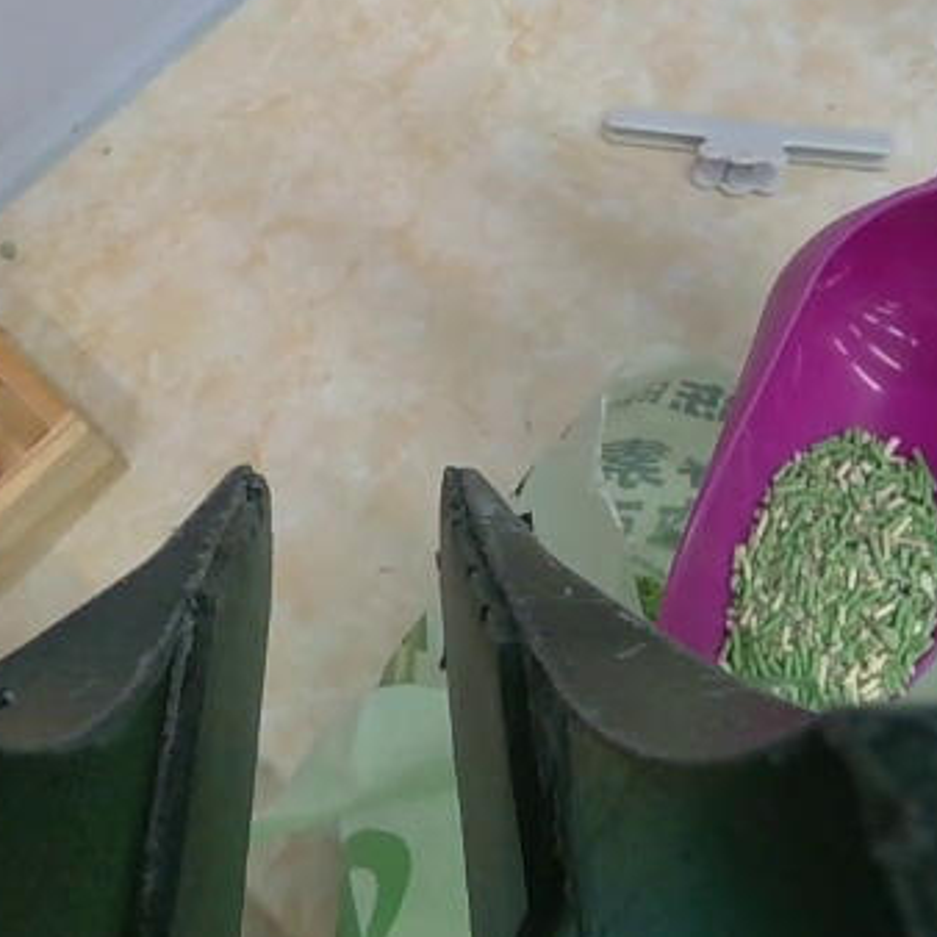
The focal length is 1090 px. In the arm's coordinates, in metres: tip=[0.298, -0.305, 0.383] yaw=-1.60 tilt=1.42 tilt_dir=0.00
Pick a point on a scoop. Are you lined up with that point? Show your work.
Scoop: at (930, 325)
Going straight down, the gripper lands at: (540, 840)
Error right in the image: about 0.103 m
Error up in the image: about 0.058 m
Image right, in the arm's axes = (cos(yaw), sin(yaw)) = (cos(-1.60), sin(-1.60)) = (-0.029, -1.000)
Image up, in the arm's axes = (-sin(yaw), cos(yaw)) = (1.000, -0.029)
Move = error right * image right + error up * image up = 0.103 * (-0.029, -1.000) + 0.058 * (1.000, -0.029) = (0.055, -0.105) m
Target = tip + move = (0.298, -0.305) + (0.055, -0.105) = (0.353, -0.410) m
Length of the move = sqrt(0.055^2 + (-0.105)^2) = 0.119 m
Lined up (within 0.02 m)? 0.119 >= 0.02, so no
